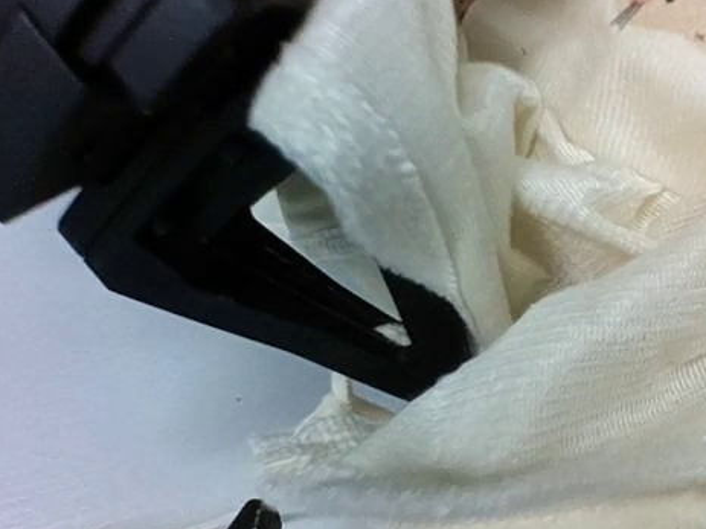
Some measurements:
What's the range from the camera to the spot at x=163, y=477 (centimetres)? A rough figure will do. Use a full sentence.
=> The distance from the camera to the spot at x=163, y=477 is 17cm.
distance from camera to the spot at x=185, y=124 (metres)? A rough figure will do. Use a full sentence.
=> From the viewpoint of this photo, the spot at x=185, y=124 is 0.07m away.
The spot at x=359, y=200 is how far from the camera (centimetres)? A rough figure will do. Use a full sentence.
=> The camera sees the spot at x=359, y=200 at a depth of 7cm.
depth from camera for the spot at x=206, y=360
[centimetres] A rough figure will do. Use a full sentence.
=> The camera is separated from the spot at x=206, y=360 by 21cm.
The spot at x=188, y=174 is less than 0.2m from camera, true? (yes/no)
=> yes
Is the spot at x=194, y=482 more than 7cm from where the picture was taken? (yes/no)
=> yes
